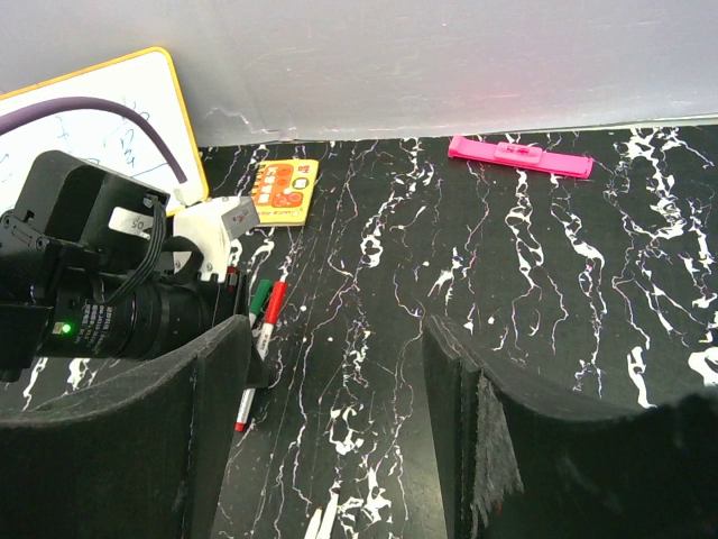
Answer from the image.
Question: Suppose a detector swapped the horizontal pixel positions of the pink bar and the red cap at pixel column 281, row 286, with x growing rightward. Would the x-value it gives the pink bar be too large or too small?
Answer: Too small.

Question: Wiping the photo from its right edge toward its left edge, which gets reached sooner, the pink bar or the red cap at pixel column 281, row 286?
Answer: The pink bar.

